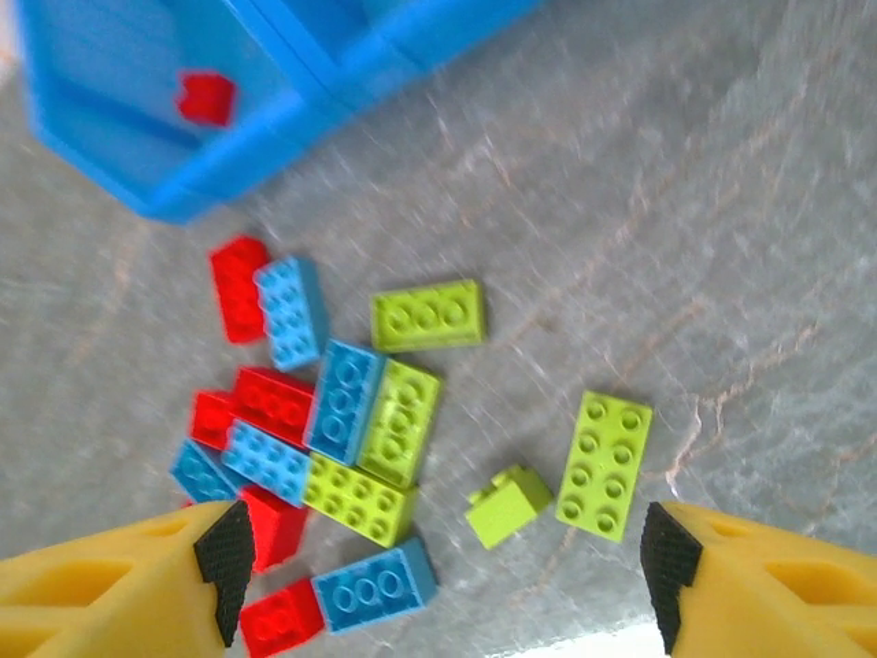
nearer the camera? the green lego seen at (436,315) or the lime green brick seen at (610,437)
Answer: The lime green brick is the nearer one.
